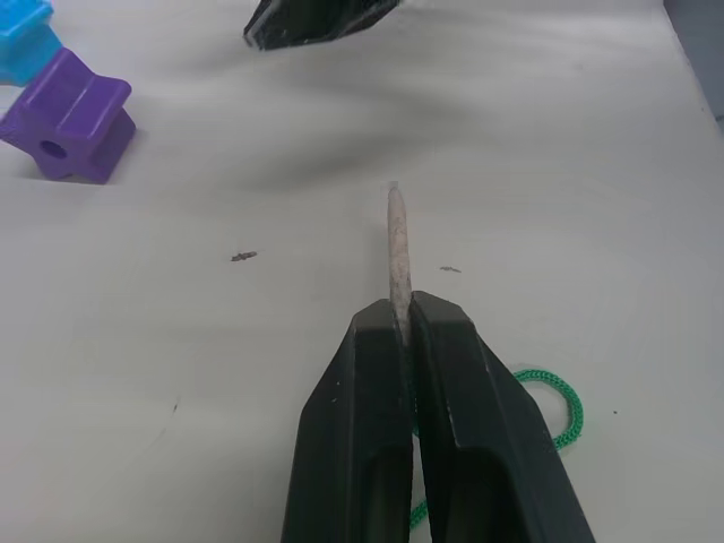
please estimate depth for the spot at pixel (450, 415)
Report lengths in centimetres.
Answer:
6.1
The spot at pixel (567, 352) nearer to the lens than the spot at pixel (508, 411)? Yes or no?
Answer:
no
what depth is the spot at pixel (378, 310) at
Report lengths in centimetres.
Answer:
8.7
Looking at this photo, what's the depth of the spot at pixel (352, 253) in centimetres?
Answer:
13.3
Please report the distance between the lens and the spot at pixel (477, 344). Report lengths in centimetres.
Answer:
7.3
